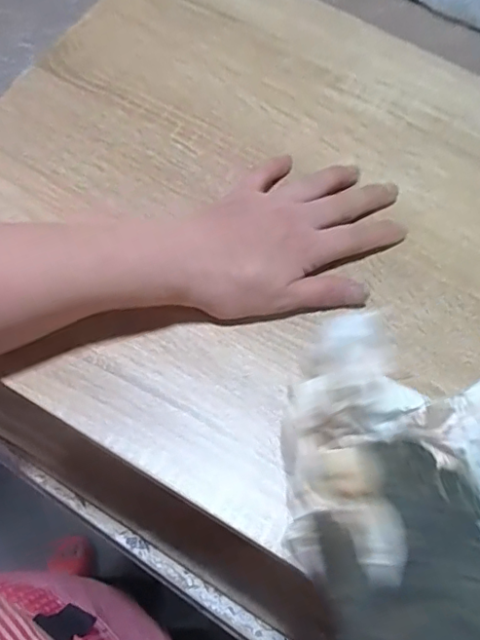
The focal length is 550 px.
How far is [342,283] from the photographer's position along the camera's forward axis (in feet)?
1.171

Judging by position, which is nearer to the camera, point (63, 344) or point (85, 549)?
point (63, 344)

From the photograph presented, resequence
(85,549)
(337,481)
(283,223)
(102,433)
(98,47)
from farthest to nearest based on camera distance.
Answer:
(85,549), (98,47), (283,223), (102,433), (337,481)

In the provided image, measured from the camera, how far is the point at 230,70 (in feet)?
1.530

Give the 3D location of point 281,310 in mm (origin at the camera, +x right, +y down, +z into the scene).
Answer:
(25, -1, 351)

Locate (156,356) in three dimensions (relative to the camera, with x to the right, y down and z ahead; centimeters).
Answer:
(-5.3, 2.7, 34.3)

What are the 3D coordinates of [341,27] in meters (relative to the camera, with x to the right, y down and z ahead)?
(0.078, -0.218, 0.499)

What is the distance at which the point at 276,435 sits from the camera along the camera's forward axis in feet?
1.050

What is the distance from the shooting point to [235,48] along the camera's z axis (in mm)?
475

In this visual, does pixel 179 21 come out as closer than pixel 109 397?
No

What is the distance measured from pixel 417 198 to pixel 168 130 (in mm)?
185

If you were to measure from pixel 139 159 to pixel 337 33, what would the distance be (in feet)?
0.648

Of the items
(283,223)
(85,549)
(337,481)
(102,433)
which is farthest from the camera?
(85,549)

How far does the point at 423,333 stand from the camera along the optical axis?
36.2cm

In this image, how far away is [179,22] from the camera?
47.2cm

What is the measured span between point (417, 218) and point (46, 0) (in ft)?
1.850

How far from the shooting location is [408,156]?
17.16 inches

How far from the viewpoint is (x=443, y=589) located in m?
0.223

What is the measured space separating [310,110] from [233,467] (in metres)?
0.281

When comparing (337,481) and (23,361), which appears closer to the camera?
(337,481)

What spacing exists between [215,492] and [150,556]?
17.6 centimetres

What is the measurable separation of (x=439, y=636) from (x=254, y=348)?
0.642 ft

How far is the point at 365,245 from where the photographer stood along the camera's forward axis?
0.382 metres
